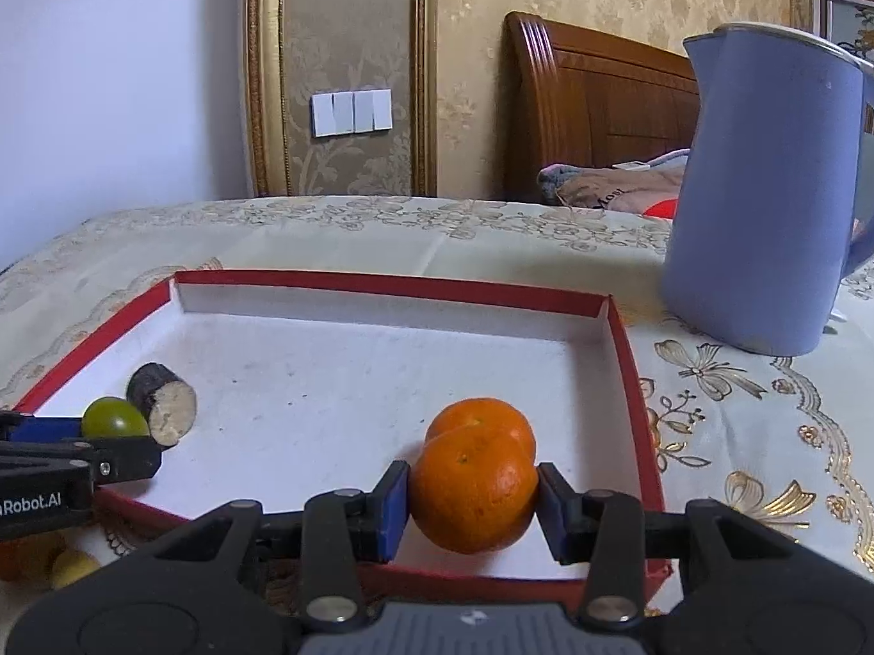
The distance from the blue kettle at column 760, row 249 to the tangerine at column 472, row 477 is 267 mm.
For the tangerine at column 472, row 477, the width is 34 mm.
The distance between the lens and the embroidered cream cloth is 211 mm.
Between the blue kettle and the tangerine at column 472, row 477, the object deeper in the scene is the blue kettle.
